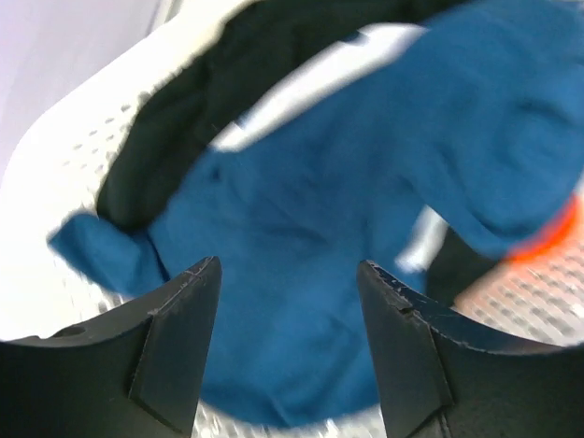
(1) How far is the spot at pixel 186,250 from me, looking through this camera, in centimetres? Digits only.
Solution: 20.4
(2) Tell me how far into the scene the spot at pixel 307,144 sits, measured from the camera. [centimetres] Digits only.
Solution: 17.3
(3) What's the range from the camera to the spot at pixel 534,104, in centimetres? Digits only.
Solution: 15.3
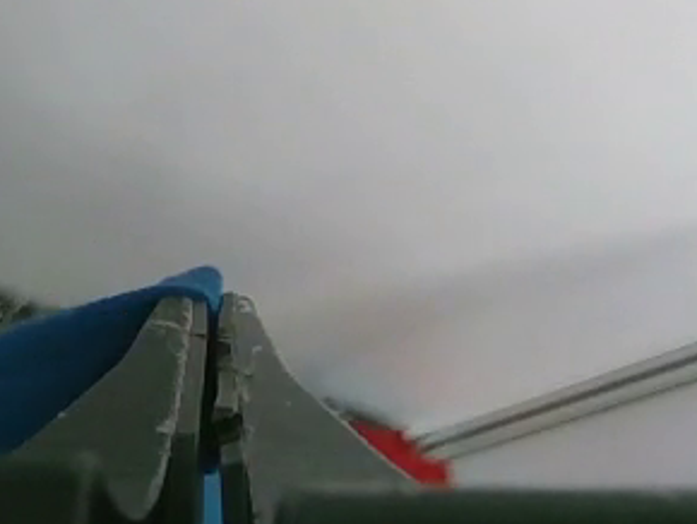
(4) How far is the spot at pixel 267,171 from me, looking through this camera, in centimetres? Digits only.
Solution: 62.5
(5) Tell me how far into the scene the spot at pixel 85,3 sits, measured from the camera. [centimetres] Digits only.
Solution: 46.6
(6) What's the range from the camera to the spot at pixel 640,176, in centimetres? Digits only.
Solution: 68.2
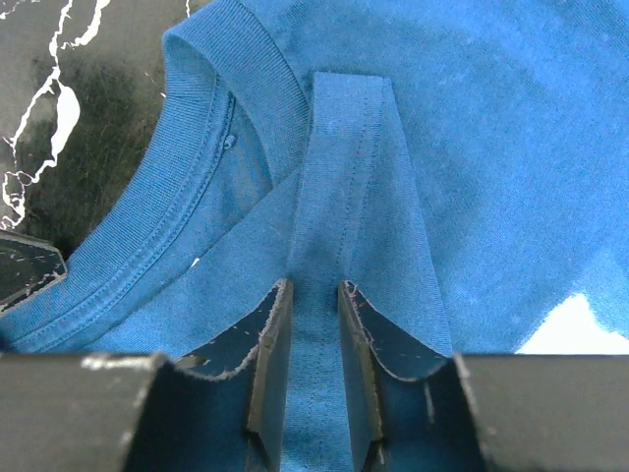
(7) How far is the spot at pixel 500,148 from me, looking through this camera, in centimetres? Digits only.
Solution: 14.5
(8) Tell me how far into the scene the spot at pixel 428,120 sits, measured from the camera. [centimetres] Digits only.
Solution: 14.3
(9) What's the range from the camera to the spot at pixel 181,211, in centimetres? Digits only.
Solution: 15.0
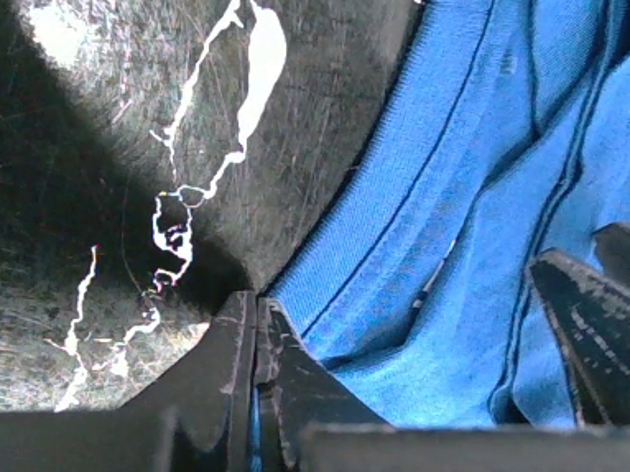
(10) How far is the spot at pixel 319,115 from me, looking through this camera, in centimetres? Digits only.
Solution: 14.0
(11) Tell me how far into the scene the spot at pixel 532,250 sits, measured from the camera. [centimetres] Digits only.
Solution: 19.4
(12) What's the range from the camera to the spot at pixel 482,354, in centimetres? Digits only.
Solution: 20.2
